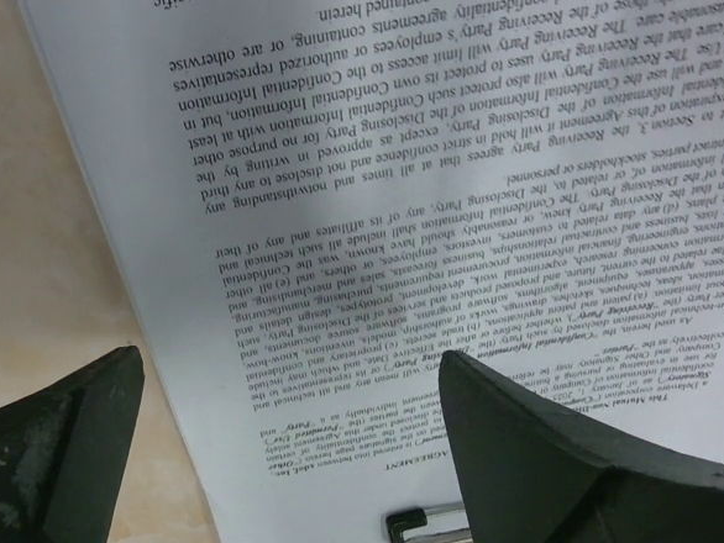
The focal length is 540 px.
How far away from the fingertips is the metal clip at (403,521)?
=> 4.1 in
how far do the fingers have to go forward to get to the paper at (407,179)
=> 1.3 in
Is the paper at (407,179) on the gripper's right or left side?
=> right
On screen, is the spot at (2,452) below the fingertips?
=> yes
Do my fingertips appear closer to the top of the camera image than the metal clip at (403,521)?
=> yes
